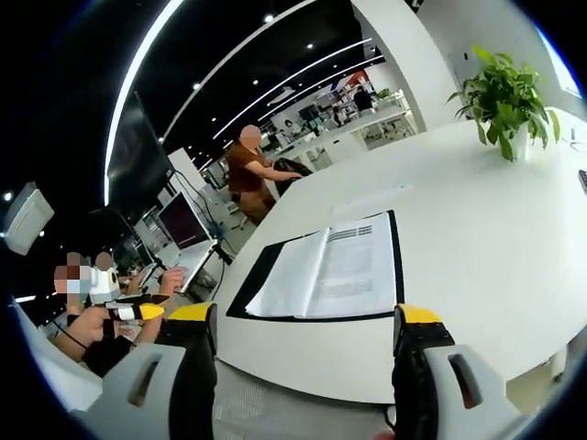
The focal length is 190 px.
[request] In this image, is the spot at x=304, y=354 over 20 cm away from the camera? True or false?
[reply] True.
[request] Give me the range from the camera to the spot at x=240, y=67. No need to be exact.
[reply] About 275 cm.
[request] the camera and the folder seen at x=320, y=269 less than 80 cm apart? True or false?
[reply] True.
[request] Which is nearer in depth, the spot at x=167, y=229 or the spot at x=223, y=340?
[reply] It looks like the spot at x=223, y=340 is nearer.
[request] Quick one: the spot at x=289, y=375 nearer the lens than the spot at x=235, y=371? True or false?
[reply] True.
[request] How far is the spot at x=219, y=371 from me, looking through this camera? No need to be exact.
[reply] It's 33 cm away.
[request] Taking depth into account, what's the distance between the folder seen at x=320, y=269 and the spot at x=304, y=354? No need to be exact.
[reply] It comes to 21 cm.
